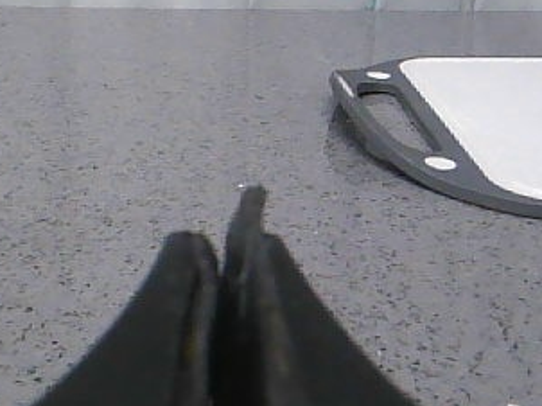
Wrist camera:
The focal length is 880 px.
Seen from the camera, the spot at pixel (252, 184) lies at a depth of 43 centimetres.
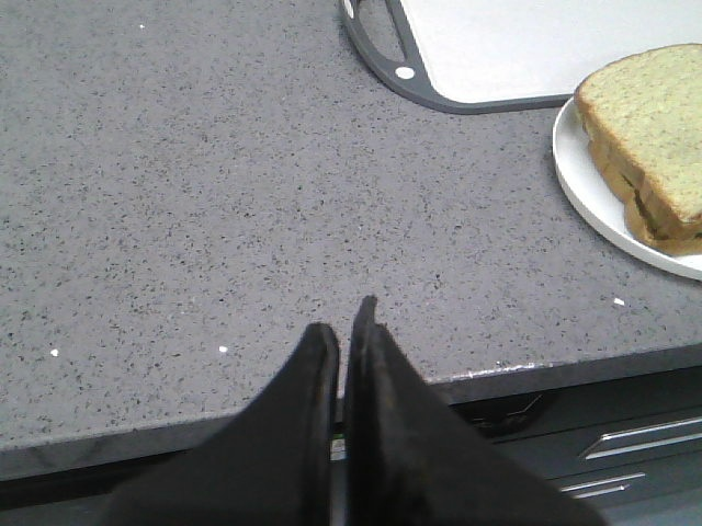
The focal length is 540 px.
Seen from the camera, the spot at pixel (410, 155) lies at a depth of 39 centimetres.
